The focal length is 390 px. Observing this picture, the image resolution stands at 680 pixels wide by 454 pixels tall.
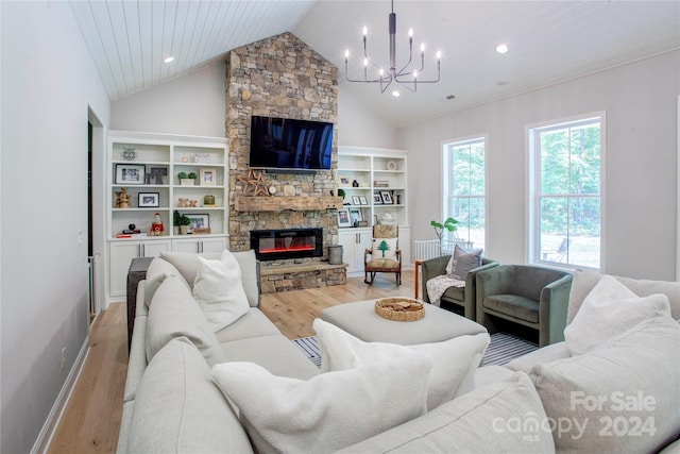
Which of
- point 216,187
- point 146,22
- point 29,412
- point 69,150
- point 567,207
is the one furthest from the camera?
point 216,187

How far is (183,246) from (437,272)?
11.4 feet

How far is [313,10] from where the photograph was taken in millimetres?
5297

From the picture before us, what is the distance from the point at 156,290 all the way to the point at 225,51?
4628 millimetres

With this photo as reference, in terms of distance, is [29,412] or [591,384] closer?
[591,384]

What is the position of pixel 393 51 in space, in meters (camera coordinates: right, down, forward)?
(0.47, -1.53, 3.37)

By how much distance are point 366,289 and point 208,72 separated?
4094 millimetres

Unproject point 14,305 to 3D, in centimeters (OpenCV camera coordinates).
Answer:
(-149, 36, 177)

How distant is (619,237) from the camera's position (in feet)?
13.6

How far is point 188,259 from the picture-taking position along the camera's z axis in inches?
118

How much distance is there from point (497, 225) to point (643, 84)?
2.34 metres

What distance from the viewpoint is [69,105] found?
288 cm

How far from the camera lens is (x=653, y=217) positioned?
388 cm

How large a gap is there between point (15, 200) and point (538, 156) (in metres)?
5.35

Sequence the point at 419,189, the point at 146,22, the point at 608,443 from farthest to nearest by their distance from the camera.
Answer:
the point at 419,189 → the point at 146,22 → the point at 608,443

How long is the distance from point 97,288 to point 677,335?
5.15 m

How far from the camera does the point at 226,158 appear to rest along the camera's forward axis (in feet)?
18.7

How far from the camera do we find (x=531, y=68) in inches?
184

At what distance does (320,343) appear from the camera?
112 centimetres

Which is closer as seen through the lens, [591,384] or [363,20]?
[591,384]

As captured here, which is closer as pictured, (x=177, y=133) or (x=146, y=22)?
(x=146, y=22)

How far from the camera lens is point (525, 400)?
2.78ft

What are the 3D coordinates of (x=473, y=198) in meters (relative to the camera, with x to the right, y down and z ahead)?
(2.13, -0.46, 6.16)
